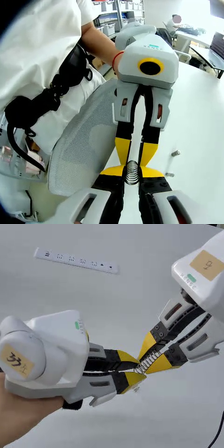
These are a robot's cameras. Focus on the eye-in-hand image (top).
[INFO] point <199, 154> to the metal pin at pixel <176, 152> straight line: 5 inches
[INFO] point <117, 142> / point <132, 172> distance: 2 inches
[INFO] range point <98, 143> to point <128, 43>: 12 inches
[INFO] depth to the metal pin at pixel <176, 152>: 9 inches
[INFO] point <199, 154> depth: 9 inches
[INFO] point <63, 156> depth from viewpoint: 10 inches
